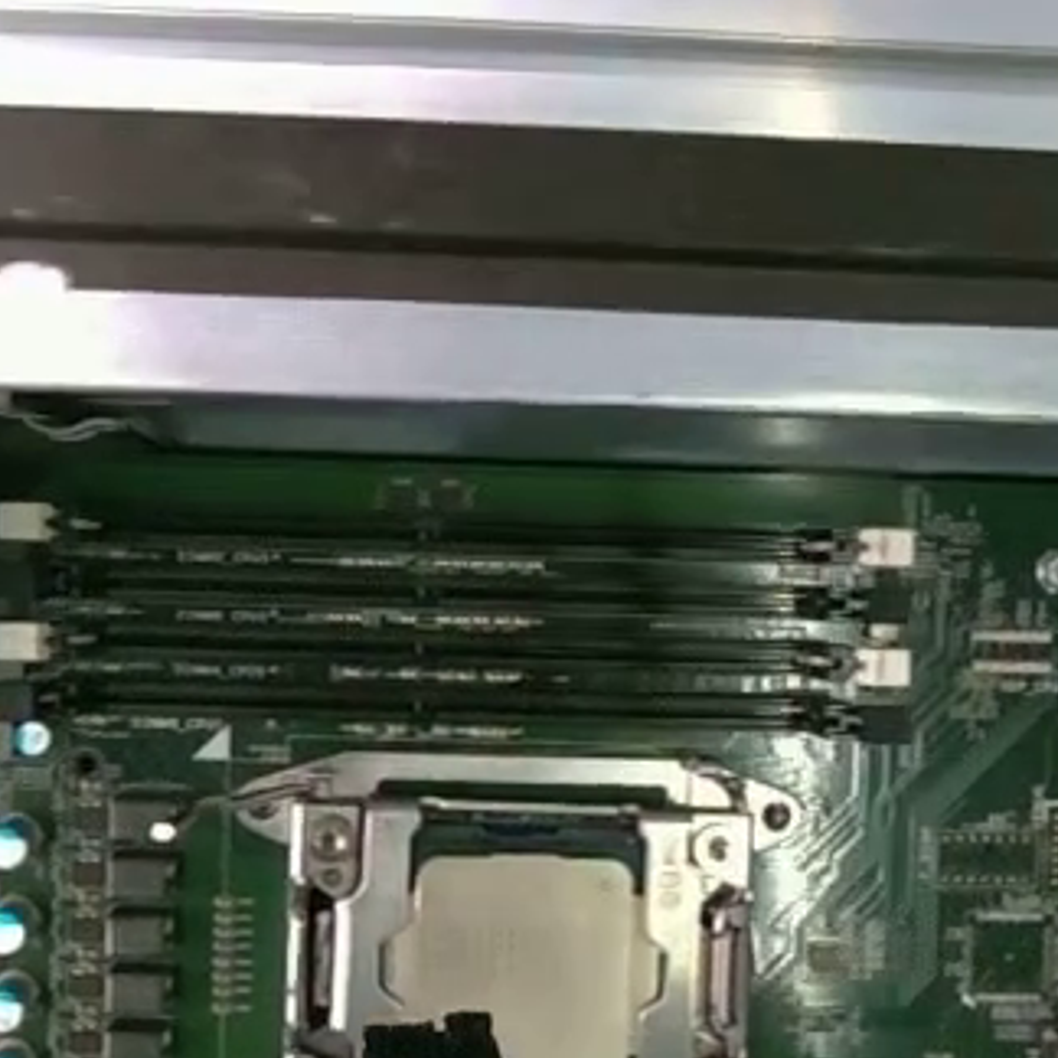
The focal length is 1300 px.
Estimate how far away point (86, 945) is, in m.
0.233
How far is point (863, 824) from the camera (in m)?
0.238
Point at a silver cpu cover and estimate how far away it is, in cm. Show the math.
Location: (563, 896)
Edge pixels: (288, 945), (749, 956)
Span in the image = sqrt((749 - 288)^2 + (956 - 945)^2) = 461 px
True span ≈ 8.2 cm
Depth = focal length * true span / span in the image = 1300 * 8.2 / 461 = 23.1 cm
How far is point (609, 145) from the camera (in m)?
0.085
